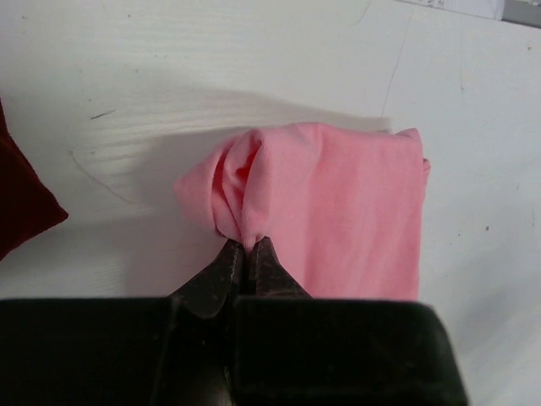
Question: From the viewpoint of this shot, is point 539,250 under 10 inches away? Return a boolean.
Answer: false

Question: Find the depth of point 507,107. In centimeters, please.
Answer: Point 507,107 is at a depth of 36.1 centimeters.

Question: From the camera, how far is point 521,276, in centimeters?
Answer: The distance between the lens and point 521,276 is 43.3 centimeters.

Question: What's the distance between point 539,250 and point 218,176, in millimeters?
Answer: Taking depth into account, point 539,250 and point 218,176 are 515 millimeters apart.

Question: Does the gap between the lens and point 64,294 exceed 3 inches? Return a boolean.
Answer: true

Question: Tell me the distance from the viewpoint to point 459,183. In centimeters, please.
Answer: The distance between the lens and point 459,183 is 33.5 centimeters.

